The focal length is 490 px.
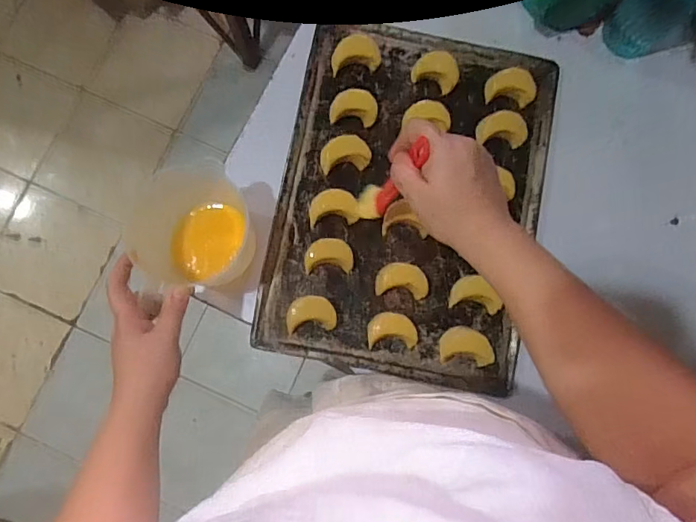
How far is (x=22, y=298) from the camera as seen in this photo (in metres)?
1.371

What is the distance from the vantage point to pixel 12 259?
1.402 meters

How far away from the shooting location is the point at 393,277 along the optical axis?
0.614m

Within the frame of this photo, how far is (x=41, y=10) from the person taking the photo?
4.826ft

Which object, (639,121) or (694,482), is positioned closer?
(694,482)

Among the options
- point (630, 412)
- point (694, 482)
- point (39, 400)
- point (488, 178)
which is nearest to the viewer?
point (694, 482)

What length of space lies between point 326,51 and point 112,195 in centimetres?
103.0

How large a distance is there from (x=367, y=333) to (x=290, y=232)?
0.161 m

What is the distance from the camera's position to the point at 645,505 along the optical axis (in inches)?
8.25

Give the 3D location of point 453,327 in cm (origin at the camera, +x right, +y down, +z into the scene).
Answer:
(13.2, 8.3, 61.7)

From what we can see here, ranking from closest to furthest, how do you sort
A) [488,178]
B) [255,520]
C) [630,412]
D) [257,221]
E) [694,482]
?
[255,520]
[694,482]
[630,412]
[488,178]
[257,221]

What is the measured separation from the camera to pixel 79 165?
4.802ft

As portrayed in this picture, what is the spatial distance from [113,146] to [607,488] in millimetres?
1544

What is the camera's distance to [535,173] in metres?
0.660

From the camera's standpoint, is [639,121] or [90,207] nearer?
[639,121]

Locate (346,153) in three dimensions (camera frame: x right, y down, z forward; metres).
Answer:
(-0.002, -0.138, 0.631)

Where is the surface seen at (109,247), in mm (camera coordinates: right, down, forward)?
(-690, -38, 1429)

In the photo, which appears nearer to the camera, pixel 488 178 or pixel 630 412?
pixel 630 412

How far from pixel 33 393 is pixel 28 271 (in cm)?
33.8

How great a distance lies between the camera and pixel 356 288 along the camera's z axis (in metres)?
0.629

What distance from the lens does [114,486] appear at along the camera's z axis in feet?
1.283

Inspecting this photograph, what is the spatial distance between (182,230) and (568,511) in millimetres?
534

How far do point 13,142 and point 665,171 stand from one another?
165.6 centimetres
